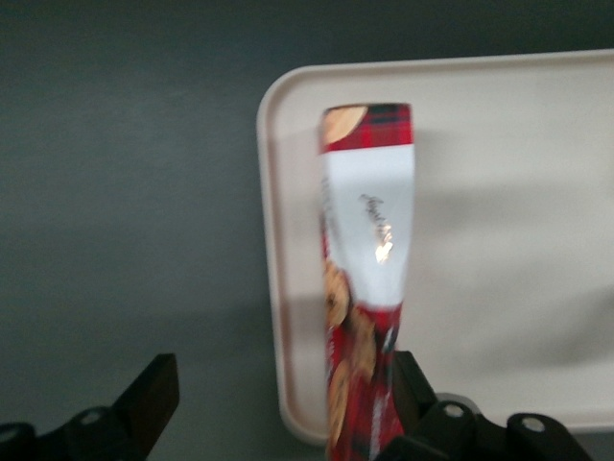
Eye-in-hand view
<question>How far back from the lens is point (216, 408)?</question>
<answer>29.3cm</answer>
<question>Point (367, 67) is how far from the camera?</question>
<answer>24.7cm</answer>
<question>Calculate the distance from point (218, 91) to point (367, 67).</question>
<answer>10.2cm</answer>
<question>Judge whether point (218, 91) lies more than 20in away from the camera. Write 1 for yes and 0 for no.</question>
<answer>0</answer>
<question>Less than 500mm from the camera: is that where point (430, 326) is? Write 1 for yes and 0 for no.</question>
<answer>1</answer>
